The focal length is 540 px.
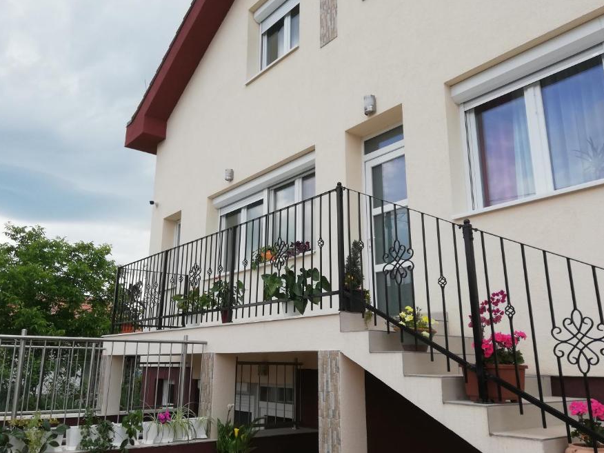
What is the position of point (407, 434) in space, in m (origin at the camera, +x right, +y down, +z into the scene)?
(1.06, 2.09, 5.48)

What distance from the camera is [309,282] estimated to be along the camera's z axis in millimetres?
5948

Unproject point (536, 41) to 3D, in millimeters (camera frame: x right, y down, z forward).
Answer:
(2091, -1654, 4849)

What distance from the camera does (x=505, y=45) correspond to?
505cm

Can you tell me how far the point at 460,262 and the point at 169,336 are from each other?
12.2ft

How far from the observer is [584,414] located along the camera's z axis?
346 cm

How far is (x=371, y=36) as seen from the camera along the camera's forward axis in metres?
6.58

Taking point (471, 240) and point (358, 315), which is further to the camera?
point (358, 315)

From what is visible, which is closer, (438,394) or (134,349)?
(438,394)

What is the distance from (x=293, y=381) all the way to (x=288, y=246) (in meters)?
2.35

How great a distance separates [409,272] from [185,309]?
2911 millimetres

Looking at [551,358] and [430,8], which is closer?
[551,358]

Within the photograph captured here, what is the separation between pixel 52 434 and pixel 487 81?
17.0 ft

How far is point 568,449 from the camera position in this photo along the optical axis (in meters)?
3.01

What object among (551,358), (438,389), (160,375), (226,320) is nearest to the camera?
(438,389)

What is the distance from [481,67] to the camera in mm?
5272

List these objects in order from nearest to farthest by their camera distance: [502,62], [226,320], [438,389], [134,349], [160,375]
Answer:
[438,389], [502,62], [226,320], [134,349], [160,375]

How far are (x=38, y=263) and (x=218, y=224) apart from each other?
33.2 ft

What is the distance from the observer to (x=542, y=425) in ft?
11.3

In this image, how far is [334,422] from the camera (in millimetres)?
4309

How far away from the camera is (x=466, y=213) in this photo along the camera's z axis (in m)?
5.06

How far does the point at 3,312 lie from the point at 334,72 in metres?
13.2

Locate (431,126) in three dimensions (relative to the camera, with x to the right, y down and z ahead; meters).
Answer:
(1.33, -1.03, 5.57)
